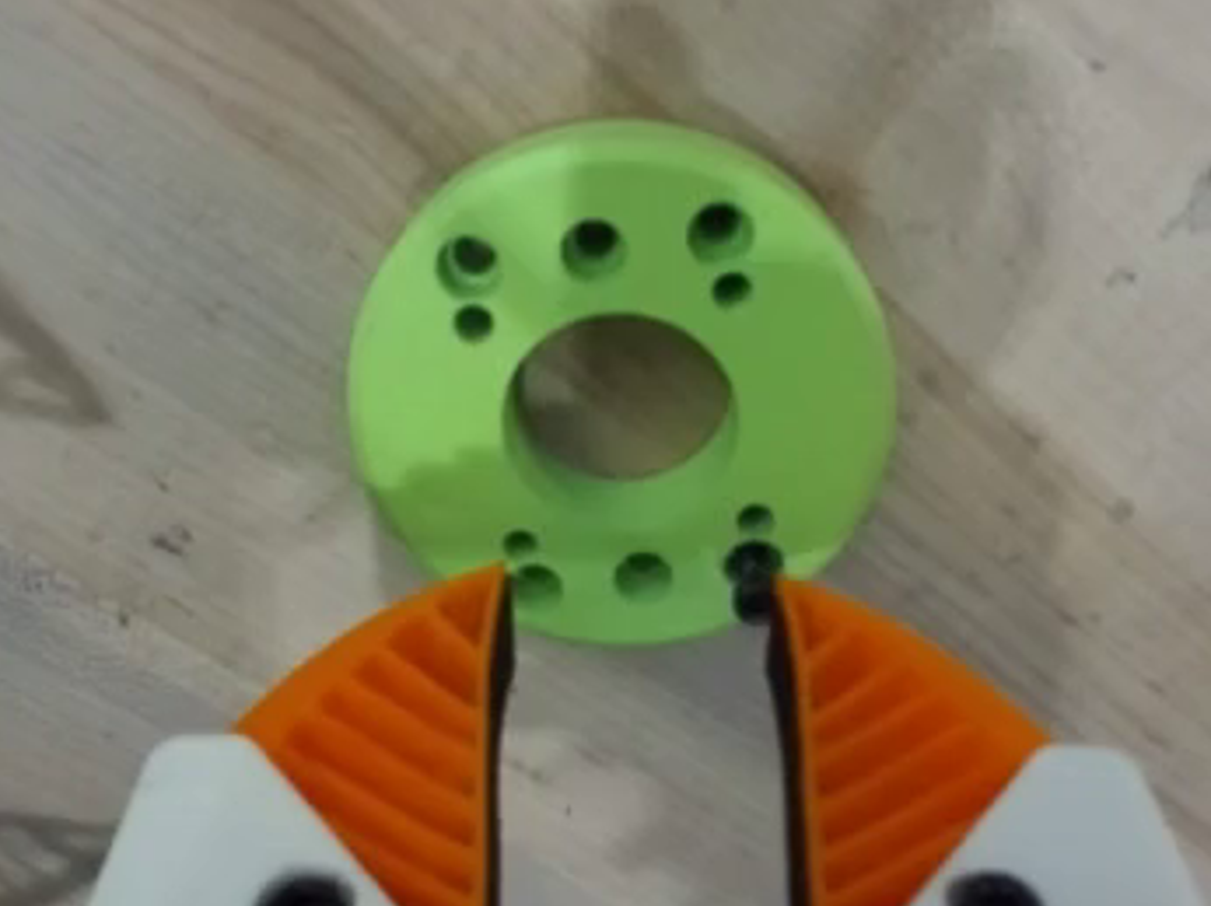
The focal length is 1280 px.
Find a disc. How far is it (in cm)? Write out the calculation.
Location: (813, 351)
Edge pixels: (386, 258), (865, 506)
Size in the image = sqrt((865 - 386)**2 + (506 - 258)**2) = 539 px
Physical size ~ 8.6 cm
Distance = focal length * physical size / size in the image = 1280 * 8.6 / 539 = 20.4 cm
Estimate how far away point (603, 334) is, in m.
0.217
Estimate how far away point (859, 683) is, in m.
0.152
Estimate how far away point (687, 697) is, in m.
0.256
